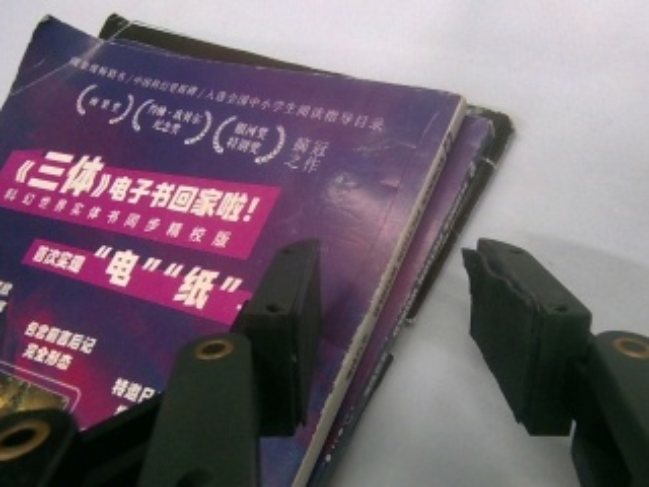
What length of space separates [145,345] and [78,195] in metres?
0.068

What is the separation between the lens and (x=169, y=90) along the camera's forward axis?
0.169 m

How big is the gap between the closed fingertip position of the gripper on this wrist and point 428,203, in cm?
2.4

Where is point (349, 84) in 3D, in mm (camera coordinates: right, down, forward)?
(8, -50, 139)

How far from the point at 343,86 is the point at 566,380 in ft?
0.350

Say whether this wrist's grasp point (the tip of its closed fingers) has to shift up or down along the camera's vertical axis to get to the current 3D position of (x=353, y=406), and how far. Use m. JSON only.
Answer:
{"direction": "down", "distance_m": 0.035}

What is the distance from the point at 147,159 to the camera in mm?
162

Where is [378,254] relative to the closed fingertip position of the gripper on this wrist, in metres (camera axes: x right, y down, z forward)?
(-0.003, -0.004, 0.008)

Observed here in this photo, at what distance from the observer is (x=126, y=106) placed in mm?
175

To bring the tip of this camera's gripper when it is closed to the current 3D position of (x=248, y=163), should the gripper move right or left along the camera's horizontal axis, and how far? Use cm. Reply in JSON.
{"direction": "left", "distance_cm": 4.2}

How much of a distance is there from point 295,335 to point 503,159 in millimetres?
90

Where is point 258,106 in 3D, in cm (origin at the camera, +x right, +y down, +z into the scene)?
(-2.2, -4.6, 15.1)

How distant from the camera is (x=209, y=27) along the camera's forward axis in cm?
20.6

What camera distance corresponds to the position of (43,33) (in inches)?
8.19

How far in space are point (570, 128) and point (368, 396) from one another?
9.5cm

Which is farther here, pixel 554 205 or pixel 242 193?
pixel 242 193

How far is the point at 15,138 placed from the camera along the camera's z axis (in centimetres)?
19.1

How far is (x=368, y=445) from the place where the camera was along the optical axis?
11.4 centimetres

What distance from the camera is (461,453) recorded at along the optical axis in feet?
0.340

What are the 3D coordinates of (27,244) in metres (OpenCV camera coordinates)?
(-0.107, 0.000, 0.168)

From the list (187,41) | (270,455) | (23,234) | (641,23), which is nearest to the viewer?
(270,455)

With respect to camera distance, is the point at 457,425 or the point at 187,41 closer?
the point at 457,425

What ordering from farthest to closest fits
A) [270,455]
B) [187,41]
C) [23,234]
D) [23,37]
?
[23,37] > [187,41] > [23,234] > [270,455]

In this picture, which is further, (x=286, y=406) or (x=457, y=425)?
(x=457, y=425)

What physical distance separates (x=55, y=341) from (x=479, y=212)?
139mm

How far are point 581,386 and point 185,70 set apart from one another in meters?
0.164

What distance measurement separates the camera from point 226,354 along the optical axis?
6.6 cm
